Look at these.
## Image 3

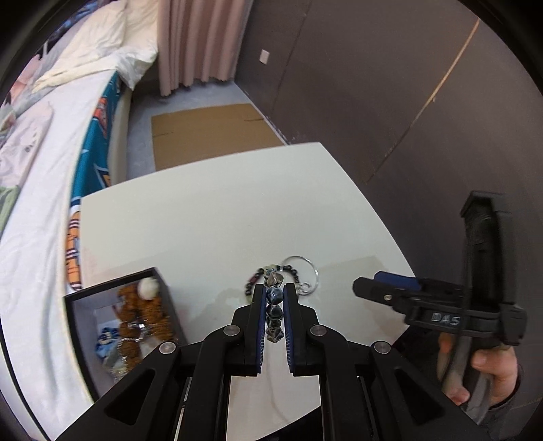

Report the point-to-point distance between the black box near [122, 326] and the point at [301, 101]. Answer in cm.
Roughly 107.7 cm in a straight line.
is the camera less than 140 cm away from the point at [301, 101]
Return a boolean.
True
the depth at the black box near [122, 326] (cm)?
I'd estimate 14.3 cm.
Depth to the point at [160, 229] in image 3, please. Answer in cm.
I'd estimate 22.7 cm.
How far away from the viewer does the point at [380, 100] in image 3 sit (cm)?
53.2 cm, roughly.
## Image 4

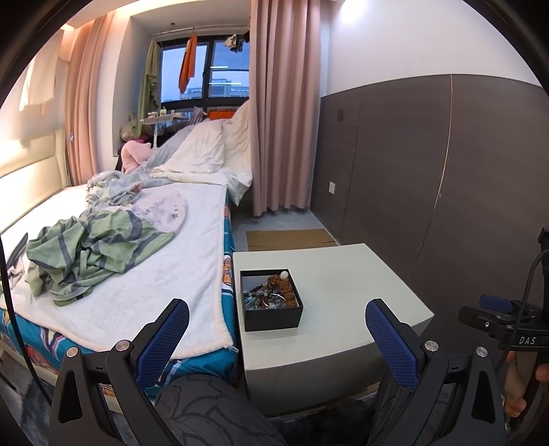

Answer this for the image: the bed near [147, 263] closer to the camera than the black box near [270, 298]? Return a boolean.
False
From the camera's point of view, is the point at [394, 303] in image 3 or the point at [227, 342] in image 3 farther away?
I'd go with the point at [394, 303] in image 3.
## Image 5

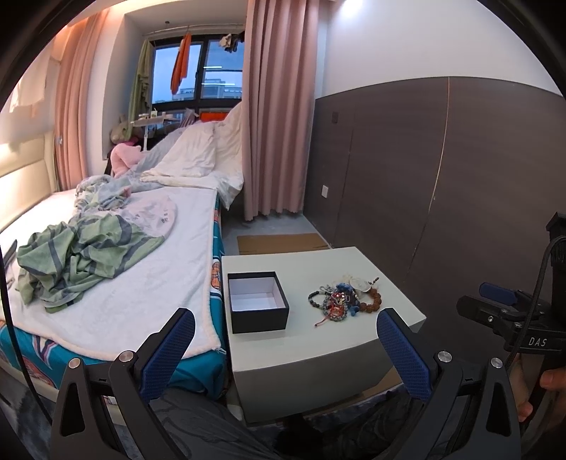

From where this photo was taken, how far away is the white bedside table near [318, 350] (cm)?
Somewhere near 35.7 cm.
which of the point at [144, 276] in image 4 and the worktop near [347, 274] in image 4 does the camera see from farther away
The worktop near [347, 274] in image 4 is the farther one.
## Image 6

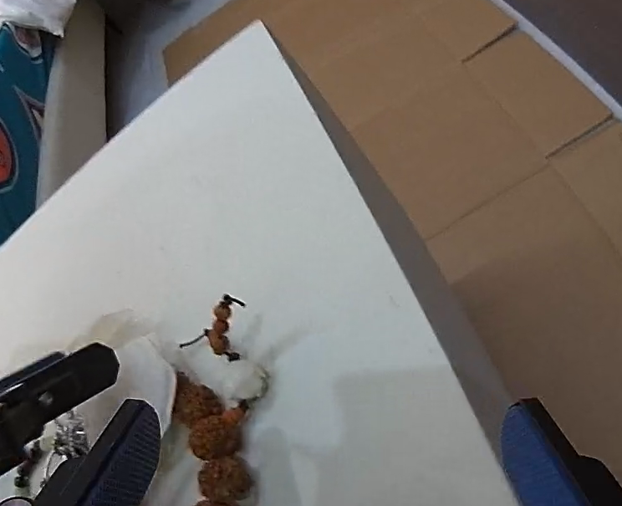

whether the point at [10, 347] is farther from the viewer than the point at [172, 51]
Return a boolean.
False
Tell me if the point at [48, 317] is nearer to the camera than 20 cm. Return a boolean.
False
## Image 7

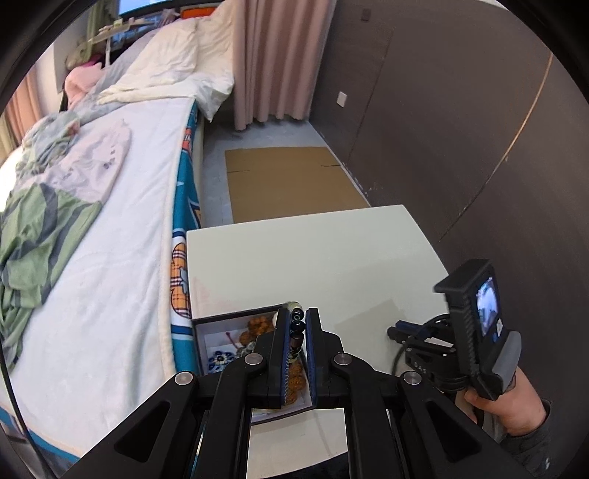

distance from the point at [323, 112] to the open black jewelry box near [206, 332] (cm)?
About 164.2 cm apart.
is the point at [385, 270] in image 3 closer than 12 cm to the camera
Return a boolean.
False
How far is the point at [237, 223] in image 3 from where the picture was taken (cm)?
Maybe 25.8 cm.
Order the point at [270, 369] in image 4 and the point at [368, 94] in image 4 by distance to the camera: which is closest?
I'd say the point at [270, 369] in image 4.
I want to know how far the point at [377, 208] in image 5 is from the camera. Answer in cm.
Its depth is about 112.2 cm.
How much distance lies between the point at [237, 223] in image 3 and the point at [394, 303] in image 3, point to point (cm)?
approx 19.7 cm
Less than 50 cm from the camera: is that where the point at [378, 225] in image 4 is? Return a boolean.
False
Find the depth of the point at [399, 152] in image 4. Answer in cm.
I'd estimate 88.6 cm.
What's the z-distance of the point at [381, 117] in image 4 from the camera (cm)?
I'd say 97.2 cm.
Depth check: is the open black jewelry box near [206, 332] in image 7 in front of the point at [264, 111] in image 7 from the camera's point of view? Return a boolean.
True
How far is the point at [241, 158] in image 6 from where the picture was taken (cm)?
Depth: 26.2 cm.
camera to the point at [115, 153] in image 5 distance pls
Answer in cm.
Somewhere near 135.2 cm.
